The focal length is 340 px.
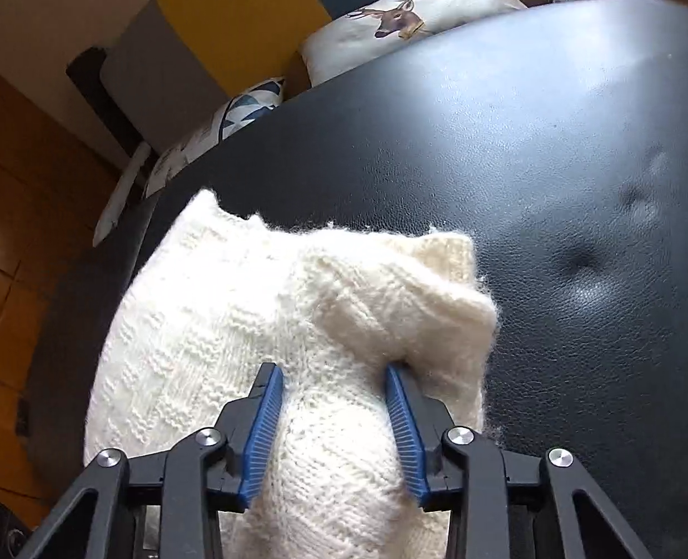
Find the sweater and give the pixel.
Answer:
[222, 335]

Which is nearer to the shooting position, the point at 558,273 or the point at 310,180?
the point at 558,273

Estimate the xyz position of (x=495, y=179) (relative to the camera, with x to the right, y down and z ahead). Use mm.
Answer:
(106, -70, 217)

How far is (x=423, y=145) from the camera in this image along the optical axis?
0.880 feet

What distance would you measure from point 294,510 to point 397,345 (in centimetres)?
6.3

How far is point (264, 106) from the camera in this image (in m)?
0.824

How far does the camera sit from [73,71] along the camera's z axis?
0.892 meters

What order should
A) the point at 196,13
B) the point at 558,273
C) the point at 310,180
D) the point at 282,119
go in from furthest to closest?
the point at 196,13 > the point at 282,119 > the point at 310,180 > the point at 558,273

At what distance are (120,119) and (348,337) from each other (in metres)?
1.472

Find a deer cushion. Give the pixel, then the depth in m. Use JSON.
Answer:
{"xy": [405, 19], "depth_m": 0.581}

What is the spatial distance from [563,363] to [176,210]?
1.716ft

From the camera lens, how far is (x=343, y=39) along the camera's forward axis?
661mm

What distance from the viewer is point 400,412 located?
93mm

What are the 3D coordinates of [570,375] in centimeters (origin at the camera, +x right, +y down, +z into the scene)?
(11.4, 4.7, 14.1)

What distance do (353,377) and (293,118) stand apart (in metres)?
0.400

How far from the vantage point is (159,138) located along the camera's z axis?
1089 millimetres

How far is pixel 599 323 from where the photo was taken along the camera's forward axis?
14.3cm

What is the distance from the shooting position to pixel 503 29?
297 mm

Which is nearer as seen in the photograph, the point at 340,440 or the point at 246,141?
the point at 340,440
